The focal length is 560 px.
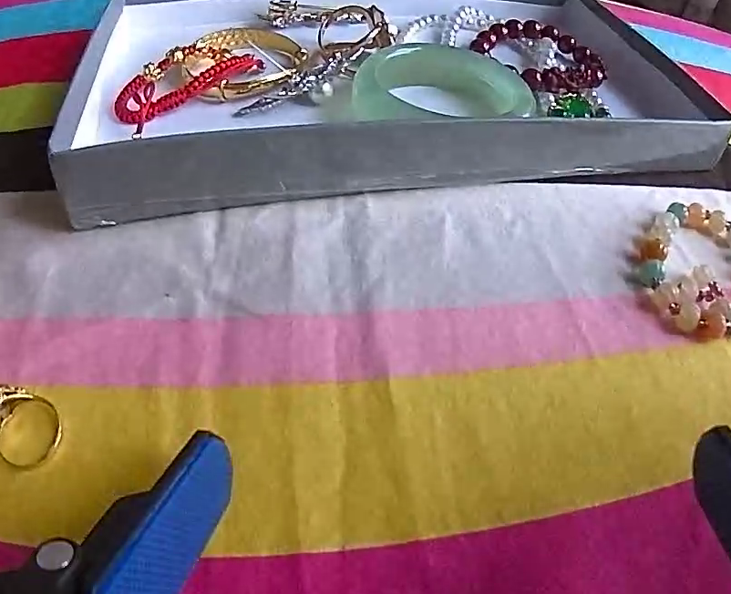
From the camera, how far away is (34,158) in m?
0.20

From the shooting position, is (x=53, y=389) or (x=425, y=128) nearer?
(x=53, y=389)

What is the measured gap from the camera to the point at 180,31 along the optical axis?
269 mm

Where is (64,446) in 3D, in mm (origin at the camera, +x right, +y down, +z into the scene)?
(-82, 40, 131)

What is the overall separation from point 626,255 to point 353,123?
0.11 m

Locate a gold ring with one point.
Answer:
(21,425)

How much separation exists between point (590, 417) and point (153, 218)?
0.15 m

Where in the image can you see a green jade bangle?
(438, 86)

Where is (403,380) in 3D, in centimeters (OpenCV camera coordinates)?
(1.0, 2.3, 15.3)

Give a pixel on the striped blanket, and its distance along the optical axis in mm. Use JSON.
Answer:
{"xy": [375, 373], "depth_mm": 154}

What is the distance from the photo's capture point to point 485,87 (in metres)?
0.24

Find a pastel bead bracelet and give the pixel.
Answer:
(703,272)

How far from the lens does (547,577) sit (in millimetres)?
118

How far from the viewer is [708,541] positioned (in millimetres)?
122

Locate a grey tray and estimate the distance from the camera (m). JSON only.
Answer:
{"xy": [320, 177], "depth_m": 0.188}

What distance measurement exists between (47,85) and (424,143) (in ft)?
0.67

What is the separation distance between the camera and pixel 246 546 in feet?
0.40

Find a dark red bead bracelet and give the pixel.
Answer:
(539, 49)

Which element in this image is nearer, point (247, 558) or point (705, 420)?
point (247, 558)

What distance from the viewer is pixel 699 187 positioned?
0.23 meters

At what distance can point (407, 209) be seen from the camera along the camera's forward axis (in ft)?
0.65

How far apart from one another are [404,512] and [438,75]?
7.78 inches

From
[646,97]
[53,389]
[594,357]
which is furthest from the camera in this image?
[646,97]
